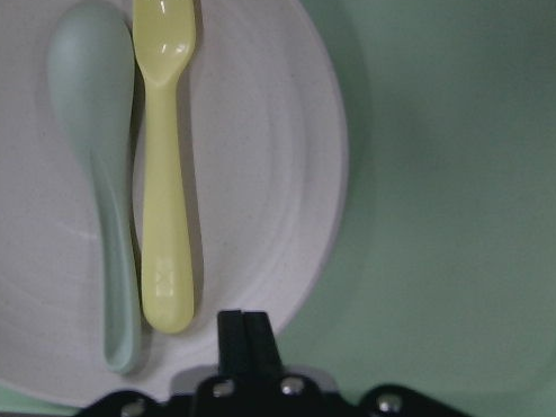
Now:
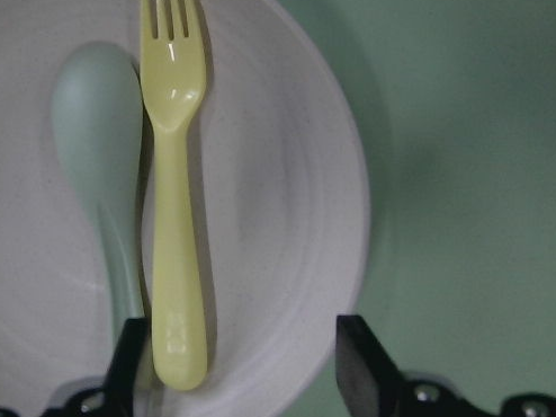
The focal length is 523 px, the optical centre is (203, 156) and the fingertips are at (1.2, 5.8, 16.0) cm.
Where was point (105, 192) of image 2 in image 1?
[98, 142]
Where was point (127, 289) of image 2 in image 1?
[118, 237]
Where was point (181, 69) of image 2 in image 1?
[172, 25]
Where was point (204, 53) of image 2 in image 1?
[194, 10]
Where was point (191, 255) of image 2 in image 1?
[180, 204]
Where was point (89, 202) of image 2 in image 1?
[82, 153]
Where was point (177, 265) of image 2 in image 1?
[166, 212]
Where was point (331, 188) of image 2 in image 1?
[312, 140]
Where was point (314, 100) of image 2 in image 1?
[298, 55]
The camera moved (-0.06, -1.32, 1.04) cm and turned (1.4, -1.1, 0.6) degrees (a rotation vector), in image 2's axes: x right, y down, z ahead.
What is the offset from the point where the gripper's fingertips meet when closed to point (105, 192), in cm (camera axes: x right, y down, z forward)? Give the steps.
Same point in image 1: (98, 142)
Lens distortion: small
Without the rotation = (98, 142) rotated by (-1.4, 1.1, -0.6) degrees = (108, 156)
Shift in y = 156 − 192 = -36 px
Pixels from centre = 156 − 156 = 0 px
Depth = (focal length × move down − pixels from centre × move ahead) / shift = (523 × (-1.32) − 0 × 1.04) / (-36) = (-690.36 − 0) / (-36) = -690.36 / (-36) = 19.2 cm
Right of the camera = (x − centre x) × depth / focal length = (105 − 203) × 19.2 / 523 = -3.6 cm
Down from the camera = (y − centre y) × depth / focal length = (192 − 156) × 19.2 / 523 = 1.3 cm
From the fingertips = (right, down, depth) − fingertips = (-3.6, 1.3, 19.2) − (1.2, 5.8, 16.0) = (-4.8, -4.5, 3.2) cm
Between the fingers? no
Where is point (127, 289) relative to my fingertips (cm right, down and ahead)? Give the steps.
Same point in image 1: (118, 237)
Lens distortion: small
Without the rotation = (118, 237) rotated by (-1.4, 1.1, -0.6) degrees = (129, 251)
Shift in y = 251 − 289 = -38 px
Pixels from centre = 251 − 156 = 95 px
Depth = (focal length × move down − pixels from centre × move ahead) / shift = (523 × (-1.32) − 95 × 1.04) / (-38) = (-690.36 − 98.8) / (-38) = -789.16 / (-38) = 20.8 cm
Right of the camera = (x − centre x) × depth / focal length = (127 − 203) × 20.8 / 523 = -3.0 cm
Down from the camera = (y − centre y) × depth / focal length = (289 − 156) × 20.8 / 523 = 5.3 cm
From the fingertips = (right, down, depth) − fingertips = (-3.0, 5.3, 20.8) − (1.2, 5.8, 16.0) = (-4.2, -0.5, 4.8) cm
Between the fingers? no
